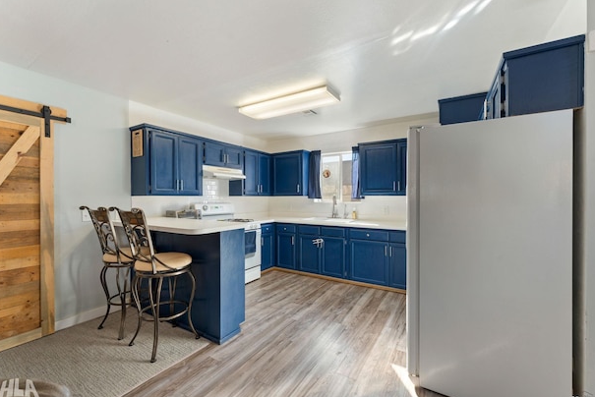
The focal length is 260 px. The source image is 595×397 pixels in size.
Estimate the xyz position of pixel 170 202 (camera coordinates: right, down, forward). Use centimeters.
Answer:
(-175, 6, 362)

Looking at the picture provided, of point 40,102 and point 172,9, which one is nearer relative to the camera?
point 172,9

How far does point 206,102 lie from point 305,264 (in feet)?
9.26

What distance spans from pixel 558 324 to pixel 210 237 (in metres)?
2.41

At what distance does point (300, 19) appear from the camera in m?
1.73

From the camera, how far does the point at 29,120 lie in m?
2.44

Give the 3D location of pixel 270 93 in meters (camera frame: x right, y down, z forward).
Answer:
(-0.30, -1.20, 3.00)

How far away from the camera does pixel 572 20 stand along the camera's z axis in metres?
1.63

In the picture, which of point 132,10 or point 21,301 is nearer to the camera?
point 132,10

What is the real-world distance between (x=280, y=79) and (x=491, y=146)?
1933 mm

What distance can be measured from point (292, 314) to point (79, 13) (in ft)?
9.99

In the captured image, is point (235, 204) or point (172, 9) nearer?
point (172, 9)

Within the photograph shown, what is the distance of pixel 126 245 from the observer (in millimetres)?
3057

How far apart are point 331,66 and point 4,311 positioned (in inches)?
142

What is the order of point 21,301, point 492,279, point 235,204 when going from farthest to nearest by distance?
point 235,204 → point 21,301 → point 492,279

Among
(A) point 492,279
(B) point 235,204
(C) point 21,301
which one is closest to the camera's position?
(A) point 492,279

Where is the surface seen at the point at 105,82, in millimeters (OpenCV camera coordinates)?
(-1961, -1193, 2699)

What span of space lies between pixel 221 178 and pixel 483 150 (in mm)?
3541

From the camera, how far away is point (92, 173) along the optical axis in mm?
2857

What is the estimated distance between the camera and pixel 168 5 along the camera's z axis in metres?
1.62

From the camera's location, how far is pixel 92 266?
2866mm

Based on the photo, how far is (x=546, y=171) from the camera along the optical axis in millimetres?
1375

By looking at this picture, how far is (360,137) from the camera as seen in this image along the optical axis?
447 centimetres
